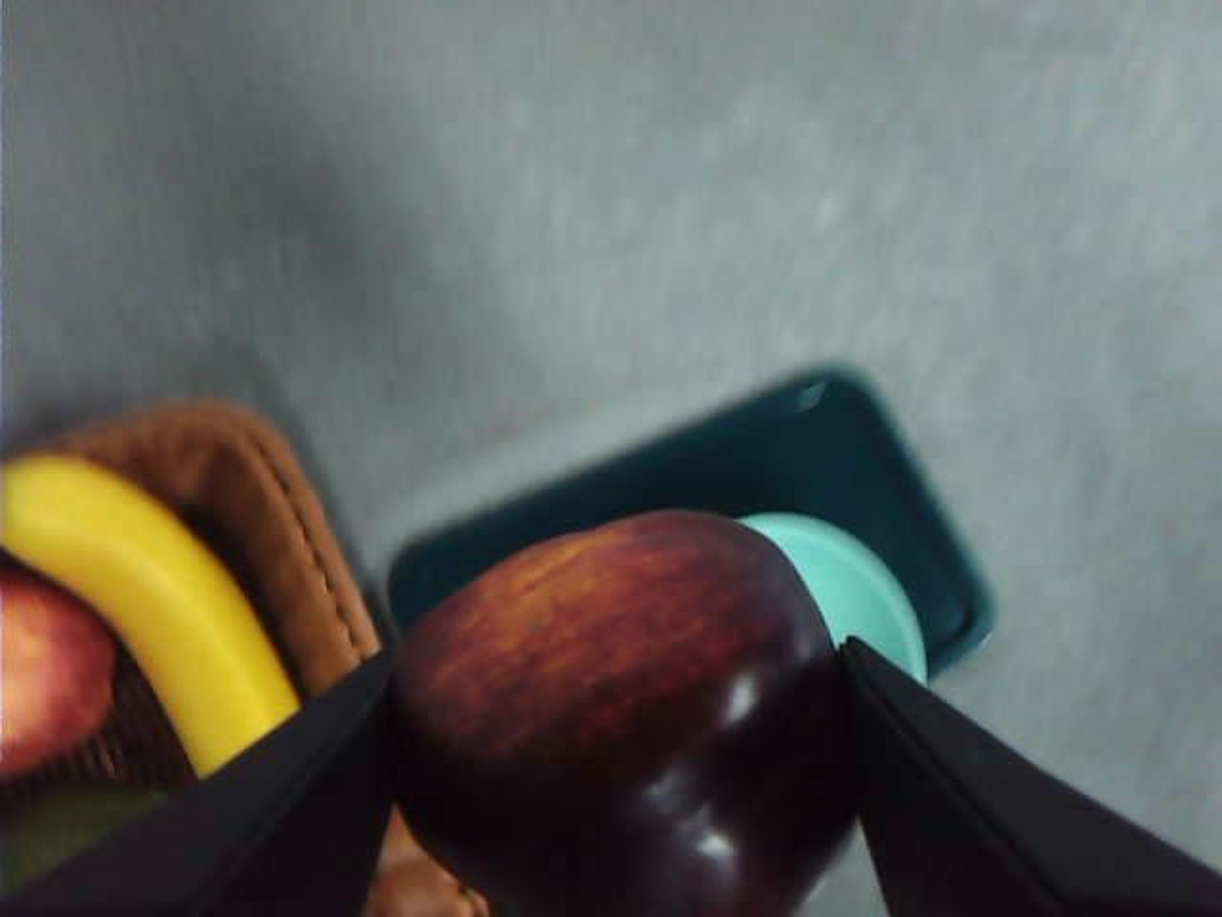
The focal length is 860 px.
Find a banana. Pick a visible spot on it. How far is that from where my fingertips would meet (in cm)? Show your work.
Where the fingertips would meet: pixel (632, 668), depth ≈ 12.3 cm
Banana: pixel (83, 526), depth ≈ 28.8 cm
Ahead = object depth − fingertip depth = 28.8 − 12.3 = 16.5 cm
Right of the fingertips ≈ -18.0 cm
Down from the fingertips ≈ -0.8 cm
Total distance = √(ahead² + right² + down²) = √(16.5² + (-18.0)² + (-0.8)²) = 24.4 cm
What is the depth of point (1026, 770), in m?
0.09
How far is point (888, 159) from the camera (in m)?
0.51
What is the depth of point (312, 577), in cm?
31.6
